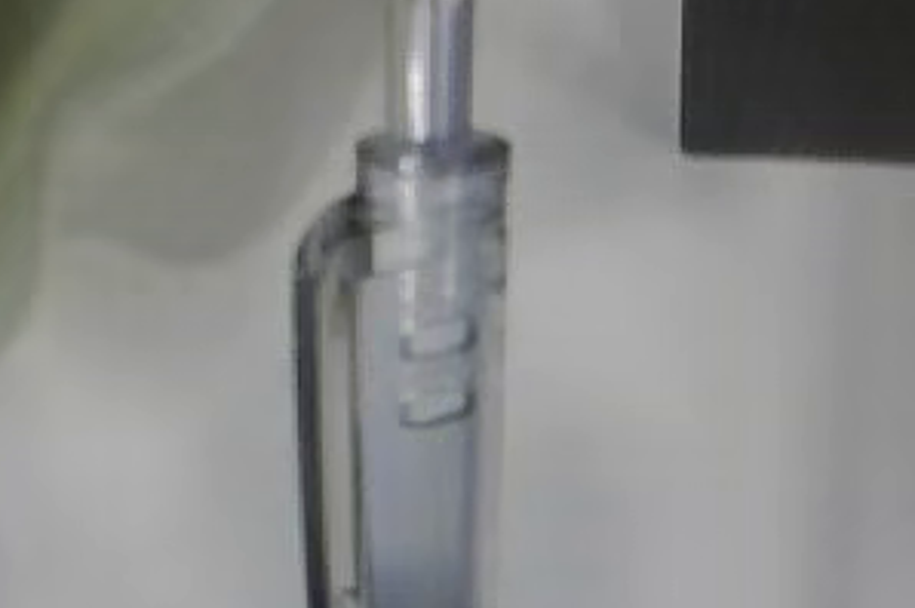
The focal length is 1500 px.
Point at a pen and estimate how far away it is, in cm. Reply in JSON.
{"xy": [400, 271], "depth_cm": 10.2}
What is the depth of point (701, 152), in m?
0.256
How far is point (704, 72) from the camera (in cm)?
20.5
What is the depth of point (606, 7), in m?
0.268
